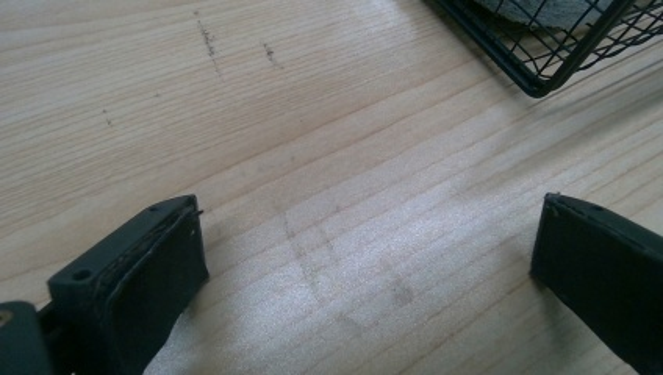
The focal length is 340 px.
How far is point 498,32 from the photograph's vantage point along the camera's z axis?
0.454 feet

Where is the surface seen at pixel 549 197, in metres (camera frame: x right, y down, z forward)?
(0.051, 0.002, 0.080)

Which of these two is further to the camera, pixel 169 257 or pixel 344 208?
pixel 344 208

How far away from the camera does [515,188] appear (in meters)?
0.107

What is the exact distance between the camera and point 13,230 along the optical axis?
102 mm

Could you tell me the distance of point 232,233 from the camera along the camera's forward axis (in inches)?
4.01

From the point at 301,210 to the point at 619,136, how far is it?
4.38 inches

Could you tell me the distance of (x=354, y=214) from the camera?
10.4 centimetres

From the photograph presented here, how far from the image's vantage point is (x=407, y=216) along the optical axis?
0.104m

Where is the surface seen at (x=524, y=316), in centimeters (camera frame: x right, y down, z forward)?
(5.2, 3.5, 9.0)

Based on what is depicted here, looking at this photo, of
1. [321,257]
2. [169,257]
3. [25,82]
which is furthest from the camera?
[25,82]

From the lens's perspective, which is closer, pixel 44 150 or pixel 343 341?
pixel 343 341

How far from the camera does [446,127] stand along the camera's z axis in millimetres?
118

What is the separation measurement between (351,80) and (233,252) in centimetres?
7.6

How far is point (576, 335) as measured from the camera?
88 mm

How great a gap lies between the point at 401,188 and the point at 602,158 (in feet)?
0.224

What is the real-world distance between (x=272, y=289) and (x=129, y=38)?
0.401 ft

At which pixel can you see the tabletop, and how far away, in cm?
(329, 157), 11.4 cm
